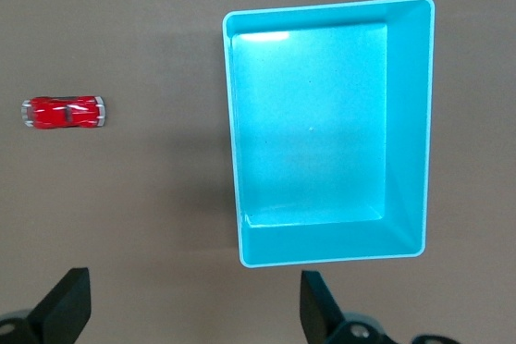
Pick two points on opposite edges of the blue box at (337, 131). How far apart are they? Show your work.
Real span ≈ 25.9 cm
Edge pixels: (232, 139), (429, 125)
Span in the image = √((429 - 232)² + (139 - 125)²) = 197 px
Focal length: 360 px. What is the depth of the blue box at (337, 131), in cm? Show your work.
Distance = focal length × real span / span in the image = 360 × 25.9 / 197 = 47.3 cm
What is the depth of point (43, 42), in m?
0.514
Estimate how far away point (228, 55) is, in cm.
41.8
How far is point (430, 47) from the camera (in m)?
0.409
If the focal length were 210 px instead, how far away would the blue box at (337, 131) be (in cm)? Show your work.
Distance = focal length × real span / span in the image = 210 × 25.9 / 197 = 27.6 cm
